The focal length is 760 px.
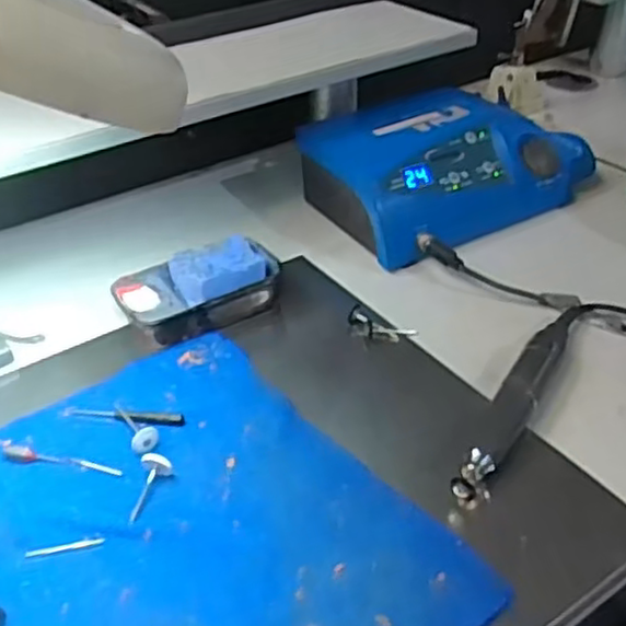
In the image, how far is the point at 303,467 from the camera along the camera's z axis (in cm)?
47.5

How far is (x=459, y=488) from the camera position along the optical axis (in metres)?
0.450

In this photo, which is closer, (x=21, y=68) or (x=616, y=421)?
(x=21, y=68)

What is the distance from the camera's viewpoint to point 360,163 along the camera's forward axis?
2.171 ft

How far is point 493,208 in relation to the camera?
0.696 meters

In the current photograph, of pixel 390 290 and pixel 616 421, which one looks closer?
pixel 616 421

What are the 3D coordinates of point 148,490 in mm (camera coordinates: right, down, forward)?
(-100, 108, 463)

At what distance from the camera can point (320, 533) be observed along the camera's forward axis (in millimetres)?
438

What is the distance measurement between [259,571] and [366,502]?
7.5 cm

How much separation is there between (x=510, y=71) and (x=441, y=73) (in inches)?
7.15

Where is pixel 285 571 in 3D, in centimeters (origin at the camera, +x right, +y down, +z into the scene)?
(-1.5, 14.1, 41.9)

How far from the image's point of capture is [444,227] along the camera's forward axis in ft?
2.176

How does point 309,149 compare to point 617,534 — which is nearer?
point 617,534

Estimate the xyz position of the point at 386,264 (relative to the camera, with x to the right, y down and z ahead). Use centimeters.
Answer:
(6.4, -4.2, 65.5)

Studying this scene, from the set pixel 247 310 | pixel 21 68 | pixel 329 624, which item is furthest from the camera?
pixel 247 310

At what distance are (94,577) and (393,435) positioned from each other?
20.7cm

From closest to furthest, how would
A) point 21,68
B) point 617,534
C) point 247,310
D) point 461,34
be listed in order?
point 21,68
point 617,534
point 247,310
point 461,34

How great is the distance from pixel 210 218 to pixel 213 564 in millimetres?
420

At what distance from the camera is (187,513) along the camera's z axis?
448 mm

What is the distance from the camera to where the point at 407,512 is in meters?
0.448

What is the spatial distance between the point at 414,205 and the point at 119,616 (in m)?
0.404

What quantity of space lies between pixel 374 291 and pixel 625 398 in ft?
0.685

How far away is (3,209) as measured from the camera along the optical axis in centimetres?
73.1
